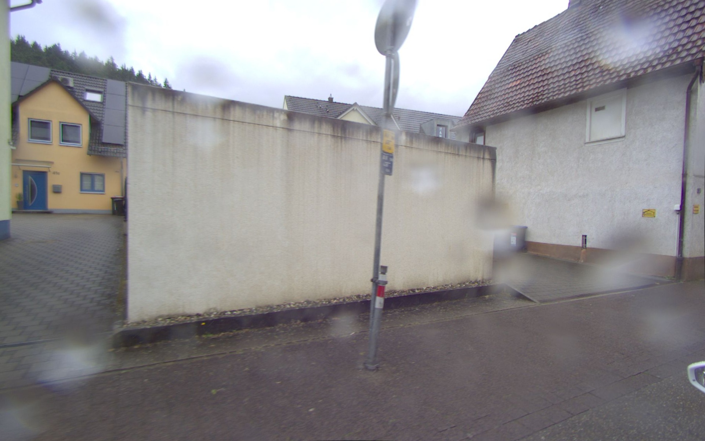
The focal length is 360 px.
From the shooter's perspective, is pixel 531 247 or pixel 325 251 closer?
pixel 325 251

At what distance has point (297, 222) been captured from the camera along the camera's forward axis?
484 cm

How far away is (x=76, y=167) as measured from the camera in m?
21.3

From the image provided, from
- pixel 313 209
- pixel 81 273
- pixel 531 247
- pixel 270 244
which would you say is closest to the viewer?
pixel 270 244

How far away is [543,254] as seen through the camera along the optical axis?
1214 cm

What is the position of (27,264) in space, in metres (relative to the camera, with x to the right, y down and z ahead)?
(-6.42, 0.77, 7.07)

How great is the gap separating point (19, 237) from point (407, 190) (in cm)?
1134

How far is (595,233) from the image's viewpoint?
35.4 feet

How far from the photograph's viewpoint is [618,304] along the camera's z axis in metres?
6.23

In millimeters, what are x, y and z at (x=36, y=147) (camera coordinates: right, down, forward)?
(-17901, -4055, 20284)

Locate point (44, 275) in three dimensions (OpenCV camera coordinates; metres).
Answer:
(-5.37, 0.87, 6.24)

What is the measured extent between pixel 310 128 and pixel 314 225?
1.26m

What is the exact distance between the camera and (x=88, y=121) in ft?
72.5

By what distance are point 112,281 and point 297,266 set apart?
3.57 meters

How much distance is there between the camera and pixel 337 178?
16.8 feet

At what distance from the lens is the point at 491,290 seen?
658 cm

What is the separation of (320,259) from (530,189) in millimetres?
10407

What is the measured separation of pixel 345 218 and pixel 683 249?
903cm

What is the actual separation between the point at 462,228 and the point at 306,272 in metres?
3.13

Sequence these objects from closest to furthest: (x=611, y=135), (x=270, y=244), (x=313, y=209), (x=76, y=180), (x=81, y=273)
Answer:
1. (x=270, y=244)
2. (x=313, y=209)
3. (x=81, y=273)
4. (x=611, y=135)
5. (x=76, y=180)

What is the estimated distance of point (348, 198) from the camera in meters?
5.21

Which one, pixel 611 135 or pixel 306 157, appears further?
pixel 611 135

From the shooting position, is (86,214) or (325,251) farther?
(86,214)
